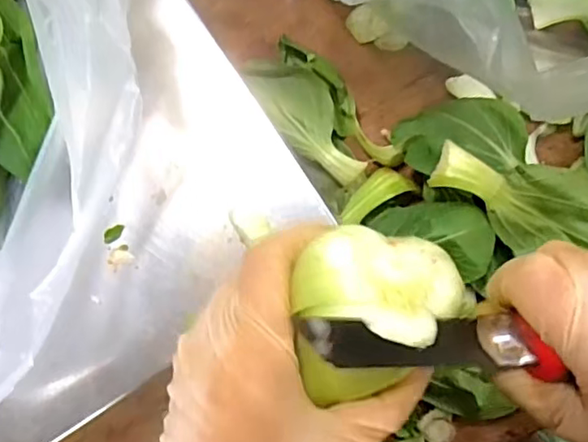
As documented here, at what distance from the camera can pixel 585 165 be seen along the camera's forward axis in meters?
0.446

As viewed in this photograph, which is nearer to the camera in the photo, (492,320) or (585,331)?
(585,331)

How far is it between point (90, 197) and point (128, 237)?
0.200 ft

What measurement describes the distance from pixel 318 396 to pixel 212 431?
1.57 inches

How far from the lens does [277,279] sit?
0.214 metres

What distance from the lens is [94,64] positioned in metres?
0.309

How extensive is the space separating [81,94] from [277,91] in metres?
0.196

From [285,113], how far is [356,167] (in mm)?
70

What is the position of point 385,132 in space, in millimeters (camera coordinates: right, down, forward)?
(73, -71, 482)

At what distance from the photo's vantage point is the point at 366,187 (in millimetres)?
463

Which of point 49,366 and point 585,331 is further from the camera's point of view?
point 49,366

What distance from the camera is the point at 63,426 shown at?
39.0 centimetres

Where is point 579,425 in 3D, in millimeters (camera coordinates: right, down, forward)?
(96, 69, 202)

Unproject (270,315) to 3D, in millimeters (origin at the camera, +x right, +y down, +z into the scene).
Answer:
(-8, 33, 208)

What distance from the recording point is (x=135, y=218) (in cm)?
38.1

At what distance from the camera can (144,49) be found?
38.4 cm

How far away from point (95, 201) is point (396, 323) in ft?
0.657

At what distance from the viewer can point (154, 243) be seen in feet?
1.244

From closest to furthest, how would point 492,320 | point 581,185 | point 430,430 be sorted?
point 492,320
point 581,185
point 430,430

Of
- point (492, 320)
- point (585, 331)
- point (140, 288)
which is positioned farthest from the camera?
point (140, 288)

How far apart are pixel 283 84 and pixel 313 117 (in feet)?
0.126

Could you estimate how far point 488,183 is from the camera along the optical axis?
416 mm
